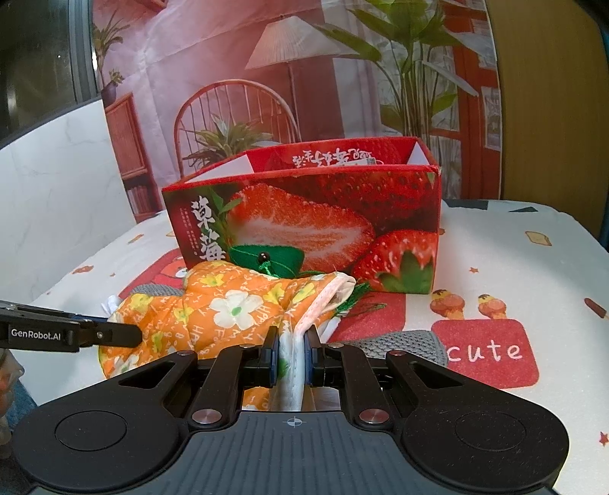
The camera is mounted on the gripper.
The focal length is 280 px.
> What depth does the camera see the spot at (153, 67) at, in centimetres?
approximately 64.7 cm
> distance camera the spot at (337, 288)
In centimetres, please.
approximately 14.9 cm
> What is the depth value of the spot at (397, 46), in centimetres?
approximately 45.6 cm
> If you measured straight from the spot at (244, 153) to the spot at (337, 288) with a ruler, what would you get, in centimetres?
approximately 41.1 cm
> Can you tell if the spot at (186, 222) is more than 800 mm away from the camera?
no
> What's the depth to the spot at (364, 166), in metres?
approximately 0.223 m
